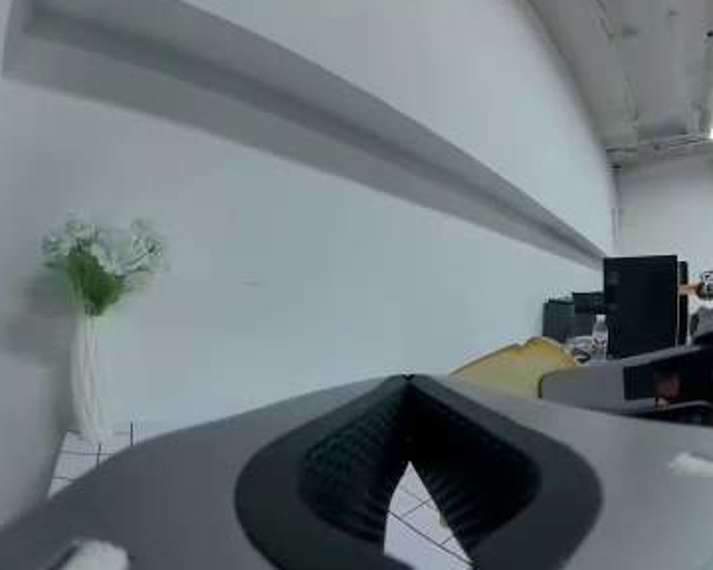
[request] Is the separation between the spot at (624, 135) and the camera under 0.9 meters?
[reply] nope
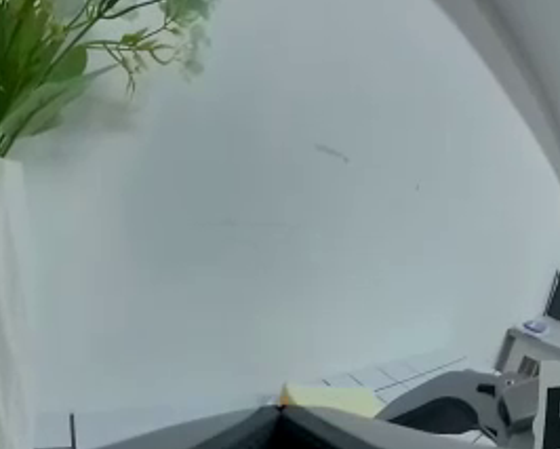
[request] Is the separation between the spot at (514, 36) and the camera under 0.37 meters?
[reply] nope
